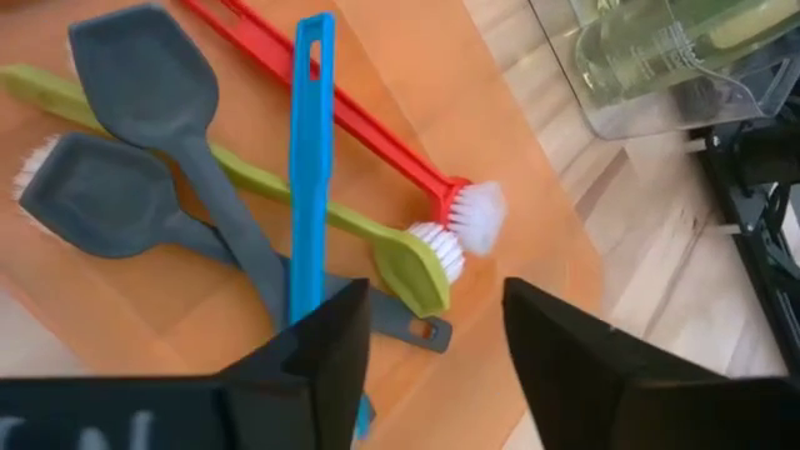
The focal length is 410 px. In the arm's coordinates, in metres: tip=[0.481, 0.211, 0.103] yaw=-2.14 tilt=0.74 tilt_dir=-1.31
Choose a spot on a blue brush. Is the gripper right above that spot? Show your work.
Blue brush: pixel (308, 163)
Where the gripper would land: (312, 299)
Error right in the picture ~ -0.018 m
Error up in the picture ~ 0.055 m
Picture right, in the arm's axes = (cos(yaw), sin(yaw)) = (cos(-2.14), sin(-2.14)) = (-0.539, -0.842)
Picture up, in the arm's axes = (-sin(yaw), cos(yaw)) = (0.842, -0.539)
Move = error right * picture right + error up * picture up = -0.018 * (-0.539, -0.842) + 0.055 * (0.842, -0.539) = (0.056, -0.014) m
Goal = tip + move = (0.481, 0.211) + (0.056, -0.014) = (0.537, 0.197) m
Length of the move = sqrt(0.056**2 + (-0.014)**2) = 0.058 m
Lined up (within 0.02 m)? 0.058 >= 0.02, so no
